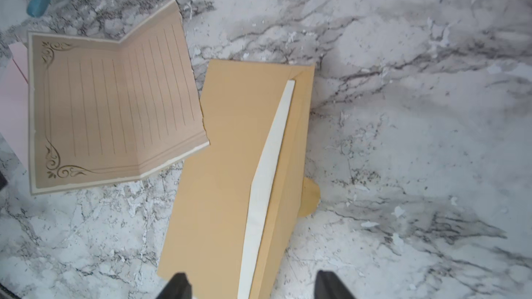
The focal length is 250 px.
(1) With a dark bar growing down from the image's top, would the white strip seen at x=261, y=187 stay uncovered longer than the orange envelope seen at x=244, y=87?
[A] no
[B] yes
Solution: [B] yes
(2) If you slide a sheet of paper up over the printed photo from its bottom edge, which of the white strip or the orange envelope gets hidden first?
[A] the white strip
[B] the orange envelope
Solution: [A] the white strip
